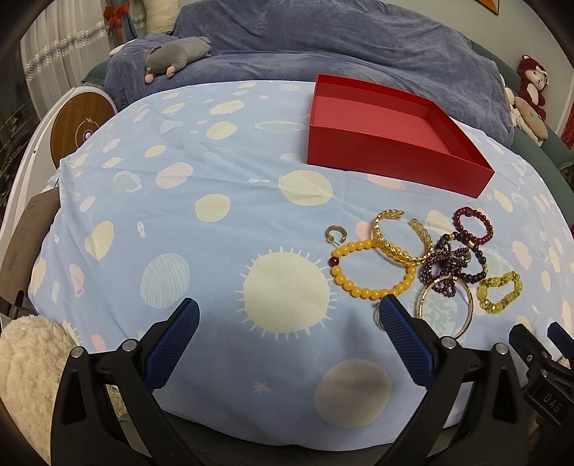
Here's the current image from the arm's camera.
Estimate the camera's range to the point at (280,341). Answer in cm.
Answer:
12.9 centimeters.
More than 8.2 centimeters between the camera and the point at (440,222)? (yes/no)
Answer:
Yes.
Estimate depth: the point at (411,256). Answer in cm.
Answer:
16.5 centimeters.
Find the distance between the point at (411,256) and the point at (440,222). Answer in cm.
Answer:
6.5 centimeters.
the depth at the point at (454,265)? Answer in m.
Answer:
0.145 meters.
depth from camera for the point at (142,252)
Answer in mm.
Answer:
165 millimeters.
